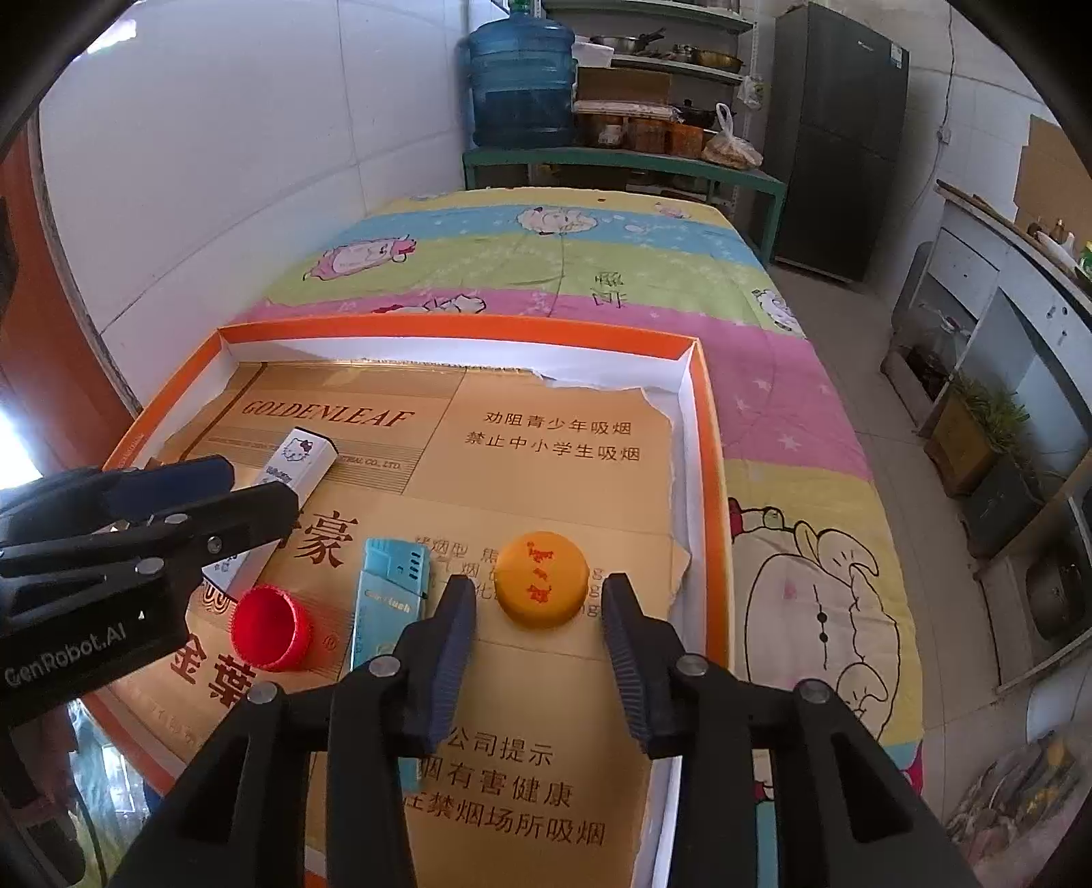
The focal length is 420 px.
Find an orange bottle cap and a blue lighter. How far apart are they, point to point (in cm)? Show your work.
Orange bottle cap: at (540, 567), depth ≈ 12.6 cm
Blue lighter: at (392, 588), depth ≈ 12.2 cm
Difference across the image ≈ 4.7 cm
Depth difference = 12.6 − 12.2 = 0.4 cm
Total distance = √(difference across the image² + depth difference²) = √(4.7² + 0.4²) = 4.7 cm
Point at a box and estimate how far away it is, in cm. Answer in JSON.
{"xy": [303, 454], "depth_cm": 15.3}
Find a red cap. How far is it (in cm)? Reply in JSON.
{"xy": [269, 629], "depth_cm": 11.9}
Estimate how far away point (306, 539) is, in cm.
14.4
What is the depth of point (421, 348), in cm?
20.5
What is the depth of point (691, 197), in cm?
136.1
